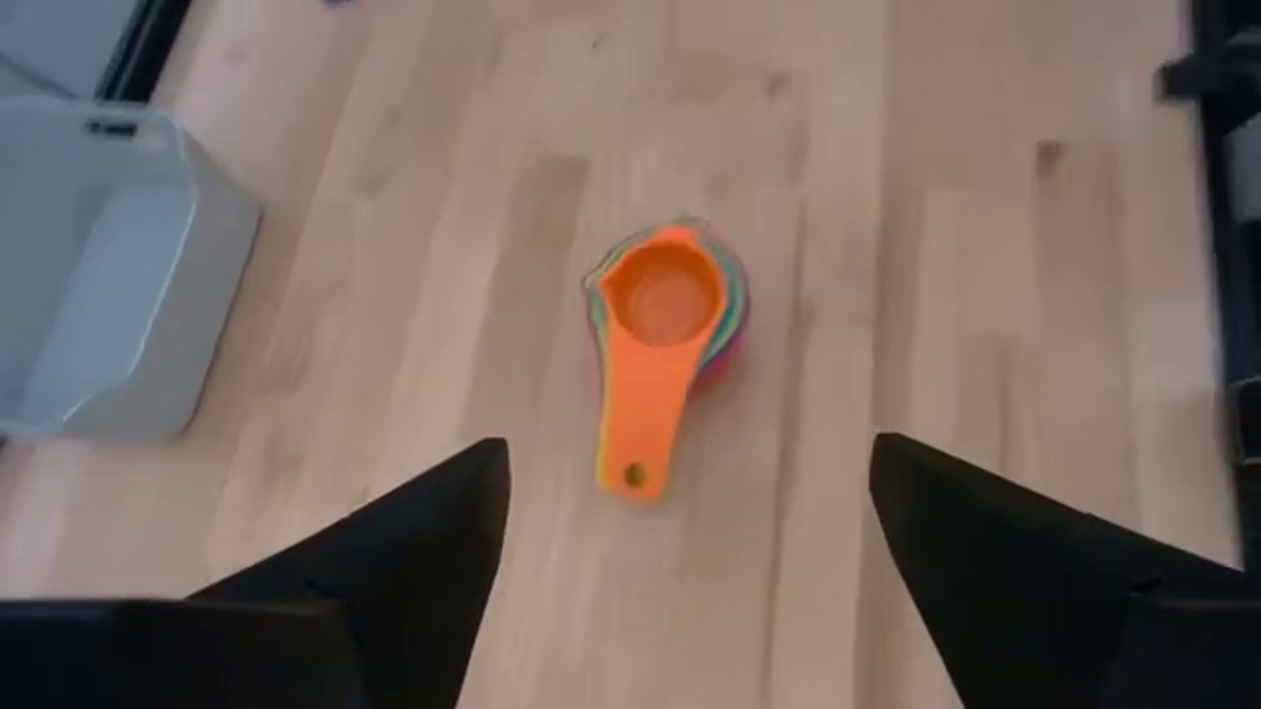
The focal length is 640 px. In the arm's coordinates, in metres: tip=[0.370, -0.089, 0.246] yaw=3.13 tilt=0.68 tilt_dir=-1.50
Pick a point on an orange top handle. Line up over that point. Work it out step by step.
Orange top handle: pixel (663, 292)
Where the gripper would land: (687, 546)
Error right in the image ~ -0.009 m
Error up in the image ~ 0.125 m
Image right, in the arm's axes = (cos(yaw), sin(yaw)) = (cos(3.13), sin(3.13)) = (-1.000, 0.012)
Image up, in the arm's axes = (-sin(yaw), cos(yaw)) = (-0.012, -1.000)
Move = error right * image right + error up * image up = -0.009 * (-1.000, 0.012) + 0.125 * (-0.012, -1.000) = (0.007, -0.125) m
Target = tip + move = (0.370, -0.089) + (0.007, -0.125) = (0.377, -0.214) m
Distance to move = sqrt(0.007**2 + (-0.125)**2) = 0.125 m
Already lined up (within 0.02 m)? 0.125 >= 0.02, so no
